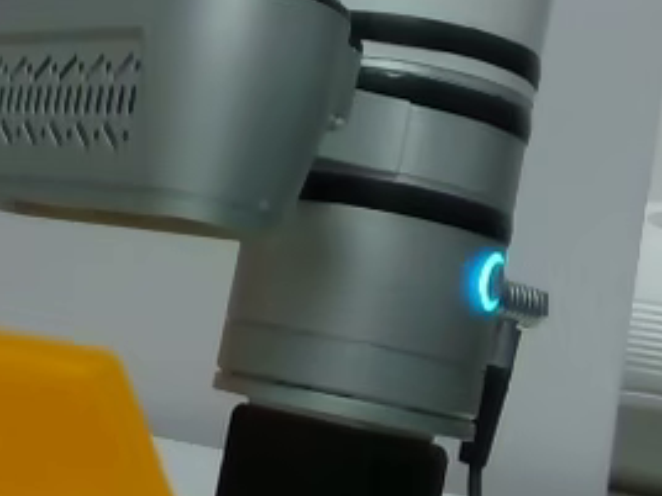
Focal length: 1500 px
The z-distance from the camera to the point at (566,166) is 85 cm.
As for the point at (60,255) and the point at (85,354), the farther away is the point at (60,255).
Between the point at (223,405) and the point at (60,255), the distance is 13 cm.
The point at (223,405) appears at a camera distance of 89 cm.
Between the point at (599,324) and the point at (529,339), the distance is 4 cm.
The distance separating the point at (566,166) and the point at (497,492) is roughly 19 cm.
